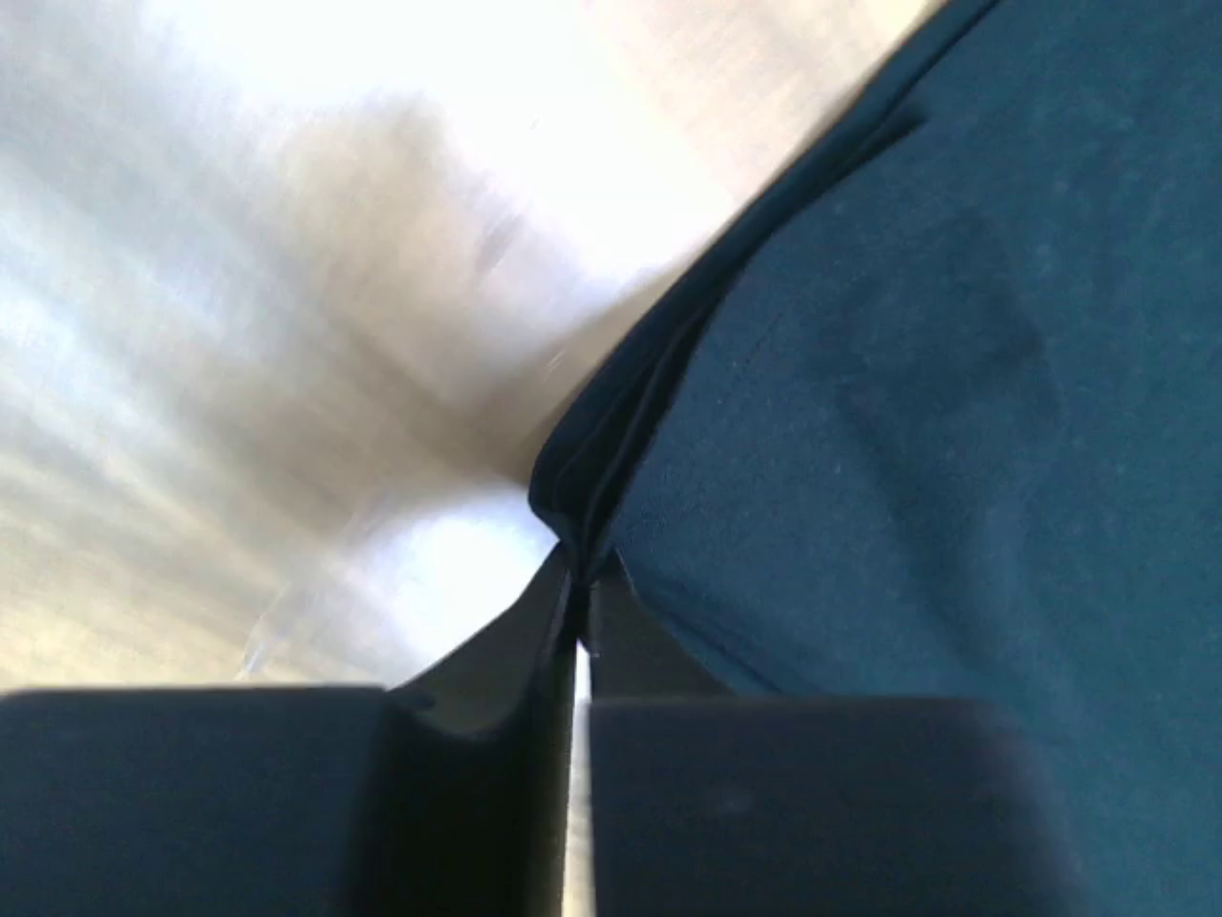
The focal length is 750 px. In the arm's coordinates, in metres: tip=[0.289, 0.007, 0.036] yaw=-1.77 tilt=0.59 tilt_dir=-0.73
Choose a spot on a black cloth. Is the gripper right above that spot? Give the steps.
Black cloth: at (902, 453)
Where the gripper would land: (564, 530)
Offset right in the image ≈ 0.087 m
Offset up in the image ≈ 0.007 m
Image right, in the arm's axes = (cos(yaw), sin(yaw)) = (cos(-1.77), sin(-1.77)) = (-0.198, -0.980)
Image up, in the arm's axes = (-sin(yaw), cos(yaw)) = (0.980, -0.198)
Move = offset right × image right + offset up × image up = 0.087 × (-0.198, -0.980) + 0.007 × (0.980, -0.198) = (-0.010, -0.087) m
New position = tip + move = (0.289, 0.007) + (-0.010, -0.087) = (0.279, -0.080) m
Distance to move = √((-0.010)² + (-0.087)²) = 0.088 m
Lined up (within 0.02 m)? 0.088 ≥ 0.02, so no
